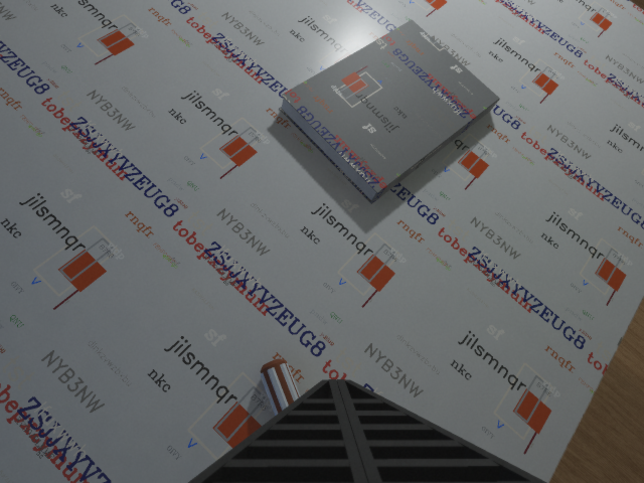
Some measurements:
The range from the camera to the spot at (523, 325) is 40.4 cm.
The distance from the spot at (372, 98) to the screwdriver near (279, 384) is 28.2 cm.
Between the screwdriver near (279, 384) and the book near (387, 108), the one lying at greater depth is the book.
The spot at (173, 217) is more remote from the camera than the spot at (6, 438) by 8.5 cm.
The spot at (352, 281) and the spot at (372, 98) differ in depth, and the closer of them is the spot at (352, 281).
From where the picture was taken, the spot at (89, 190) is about 37.0 cm away.
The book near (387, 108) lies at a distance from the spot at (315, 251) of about 16.3 cm.
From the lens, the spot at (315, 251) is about 39.1 cm away.
